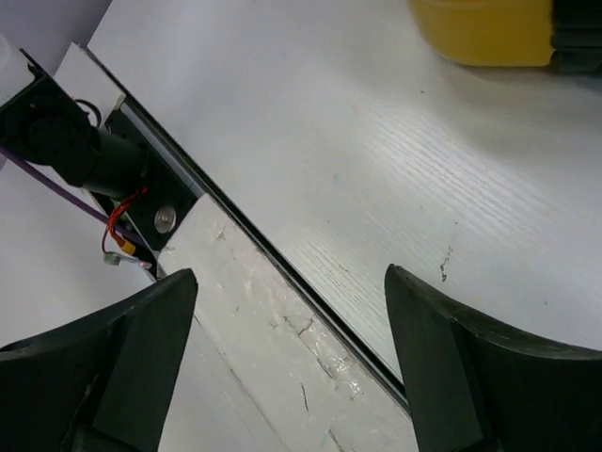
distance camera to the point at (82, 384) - 77 millimeters
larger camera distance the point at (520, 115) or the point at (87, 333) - The point at (520, 115)
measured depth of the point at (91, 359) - 80 millimeters
